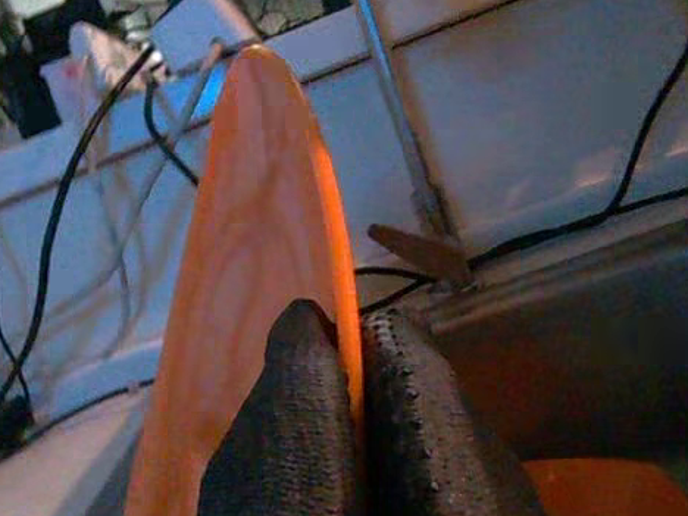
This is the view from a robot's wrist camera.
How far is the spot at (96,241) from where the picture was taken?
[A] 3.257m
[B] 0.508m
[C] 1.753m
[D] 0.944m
B
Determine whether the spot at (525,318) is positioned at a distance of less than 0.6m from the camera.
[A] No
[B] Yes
B
